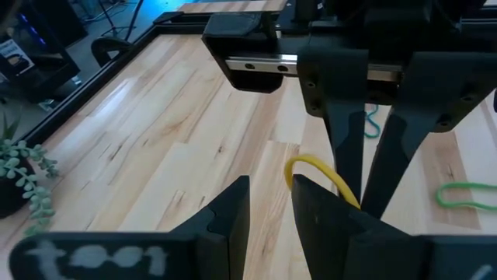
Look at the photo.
how much do we translate the arm in the plane perpendicular to the gripper's axis to target the small potted plant at column 21, row 190
Report lengths in centimetres. Answer in a sentence.

You point straight at the small potted plant at column 21, row 190 after moving 29.1 centimeters to the left and 10.4 centimeters down.

Would the small potted plant at column 21, row 190 remain out ahead of the end effector after it moves 30 centimeters forward? Return a boolean.

False

